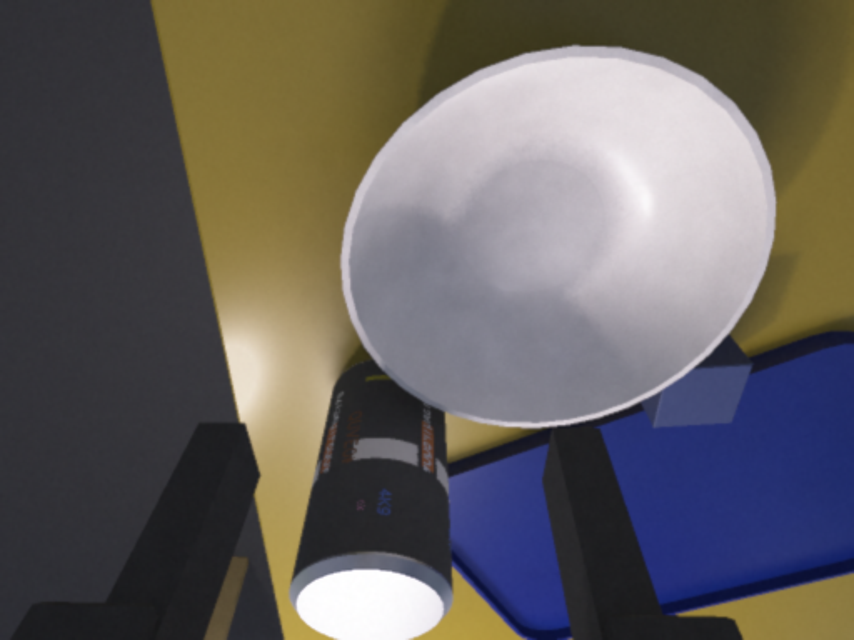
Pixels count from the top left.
Query: If you want to line up with the bowl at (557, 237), is it a left or a right move? Tell me briefly.
Result: Right, as far as I can tell.
Query: How much further along its pointing direction must the tool tip go to reach the level of the cube? Tell me briefly.
Result: That'd be 91mm.
Query: How far does the TCP still need to travel forward to reach the level of the bowl? Tell me briefly.
Result: Something like 125mm.
Query: How far forward of the tool tip is the point at (359, 89), along the tool axis? Tell me briefly.
Result: 127mm from the fingertips.
Query: Is the tray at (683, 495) left or right of the gripper, and by how much? Tell me briefly.
Result: 181mm right, approximately.
Query: Test item: indicate whether the cube is located left or right of the gripper. Tell me briefly.
Result: The cube? right.
